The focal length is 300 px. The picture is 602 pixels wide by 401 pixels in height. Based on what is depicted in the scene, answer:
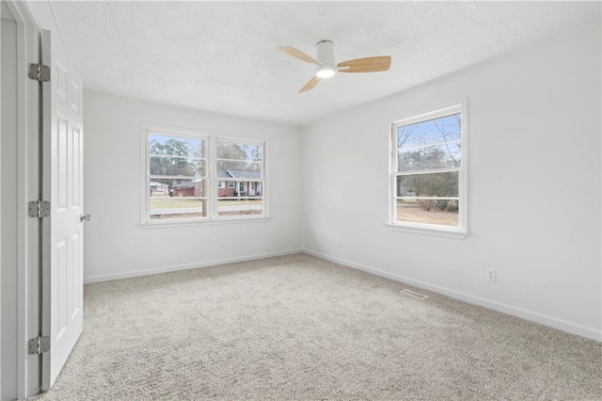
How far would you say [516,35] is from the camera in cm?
249

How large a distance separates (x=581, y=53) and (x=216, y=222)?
15.1 ft

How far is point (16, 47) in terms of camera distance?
1626 millimetres

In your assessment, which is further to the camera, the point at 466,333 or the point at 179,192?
the point at 179,192

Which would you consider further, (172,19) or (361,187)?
(361,187)

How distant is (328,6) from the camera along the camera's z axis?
208 cm

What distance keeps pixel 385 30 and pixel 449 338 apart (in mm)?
2483

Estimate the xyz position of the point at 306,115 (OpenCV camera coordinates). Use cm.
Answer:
(8, -140, 498)

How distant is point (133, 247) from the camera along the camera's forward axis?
13.7 ft

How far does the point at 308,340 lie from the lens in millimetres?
2391

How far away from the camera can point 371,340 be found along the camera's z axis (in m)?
2.38

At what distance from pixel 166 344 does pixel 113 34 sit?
250 centimetres

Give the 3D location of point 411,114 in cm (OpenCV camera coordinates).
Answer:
(136, -106, 373)

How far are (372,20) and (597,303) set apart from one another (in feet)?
9.13

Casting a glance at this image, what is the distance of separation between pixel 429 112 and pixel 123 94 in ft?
12.6

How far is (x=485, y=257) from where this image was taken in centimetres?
305

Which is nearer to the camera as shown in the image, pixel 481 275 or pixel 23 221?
pixel 23 221

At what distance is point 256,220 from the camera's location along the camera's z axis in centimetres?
528

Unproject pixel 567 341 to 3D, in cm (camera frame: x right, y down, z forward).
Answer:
(207, 109, 235)

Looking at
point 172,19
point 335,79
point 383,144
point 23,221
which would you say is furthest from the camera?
point 383,144

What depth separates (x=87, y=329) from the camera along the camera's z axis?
256 centimetres

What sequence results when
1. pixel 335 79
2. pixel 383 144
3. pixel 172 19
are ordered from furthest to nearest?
pixel 383 144 → pixel 335 79 → pixel 172 19

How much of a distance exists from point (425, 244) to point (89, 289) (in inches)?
159
